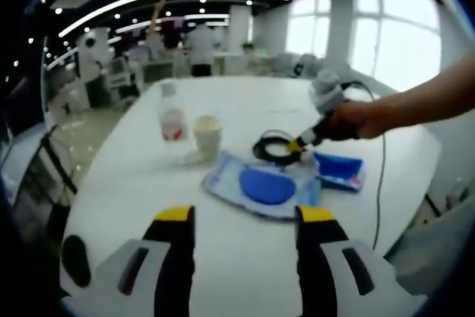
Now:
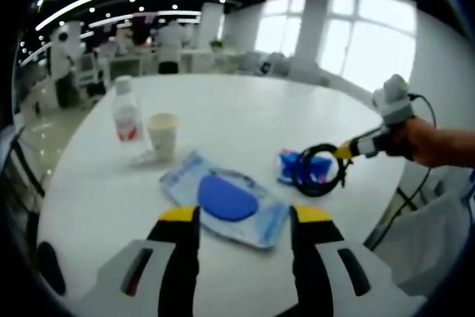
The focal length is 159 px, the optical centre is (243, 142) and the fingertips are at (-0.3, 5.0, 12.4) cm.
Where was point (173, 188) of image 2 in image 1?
[216, 186]
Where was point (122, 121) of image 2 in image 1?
[168, 123]
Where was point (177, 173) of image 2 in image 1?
[217, 172]
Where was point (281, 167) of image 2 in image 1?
[317, 166]
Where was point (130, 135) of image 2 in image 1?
[176, 135]
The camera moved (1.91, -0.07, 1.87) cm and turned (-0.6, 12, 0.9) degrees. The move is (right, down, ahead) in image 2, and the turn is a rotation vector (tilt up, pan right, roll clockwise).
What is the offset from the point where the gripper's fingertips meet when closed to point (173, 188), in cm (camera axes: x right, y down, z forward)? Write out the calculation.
Match in image 1: (216, 186)
Lens distortion: too large to triangulate
Depth by eye ≈ 24.0 cm
Right of the camera ≈ -11.8 cm
Down from the camera ≈ 7.7 cm
From the fingertips = (right, down, depth) − fingertips = (-11.8, 7.7, 24.0) − (-0.3, 5.0, 12.4) = (-11.5, 2.7, 11.6) cm
Is that point where the fingertips would close? no
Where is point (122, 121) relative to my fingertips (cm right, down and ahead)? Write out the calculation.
Match in image 1: (168, 123)
Lens distortion: too large to triangulate
Depth by eye ≈ 21.4 cm
Right of the camera ≈ -20.8 cm
Down from the camera ≈ -3.4 cm
From the fingertips = (right, down, depth) − fingertips = (-20.8, -3.4, 21.4) − (-0.3, 5.0, 12.4) = (-20.5, -8.4, 9.0) cm
Is that point where the fingertips would close? no
